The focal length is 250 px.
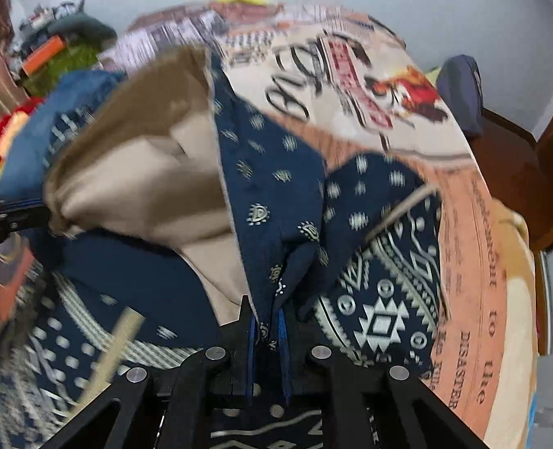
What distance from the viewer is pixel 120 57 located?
393mm

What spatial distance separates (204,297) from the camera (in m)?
0.148

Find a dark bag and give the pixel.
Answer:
(460, 90)

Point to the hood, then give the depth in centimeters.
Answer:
(138, 168), 14.7 centimeters

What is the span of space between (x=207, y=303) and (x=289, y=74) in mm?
304

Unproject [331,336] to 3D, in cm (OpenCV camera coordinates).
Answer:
(3.5, 6.9, 14.4)

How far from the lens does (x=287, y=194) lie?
0.122 meters

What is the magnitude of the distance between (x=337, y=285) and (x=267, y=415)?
0.093m

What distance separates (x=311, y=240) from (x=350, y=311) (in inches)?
2.53

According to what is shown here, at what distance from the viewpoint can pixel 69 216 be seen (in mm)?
160

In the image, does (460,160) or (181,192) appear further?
(460,160)

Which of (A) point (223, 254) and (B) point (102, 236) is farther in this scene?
(B) point (102, 236)

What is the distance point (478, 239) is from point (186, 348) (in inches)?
10.41

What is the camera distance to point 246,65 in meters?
0.389

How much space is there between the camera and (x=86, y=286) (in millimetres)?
151

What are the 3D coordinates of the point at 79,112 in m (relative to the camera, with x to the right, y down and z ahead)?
(-0.251, -0.153, 0.229)

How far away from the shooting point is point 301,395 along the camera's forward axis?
6.0 cm

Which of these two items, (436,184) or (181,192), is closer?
(181,192)

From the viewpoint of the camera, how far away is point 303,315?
0.482 ft
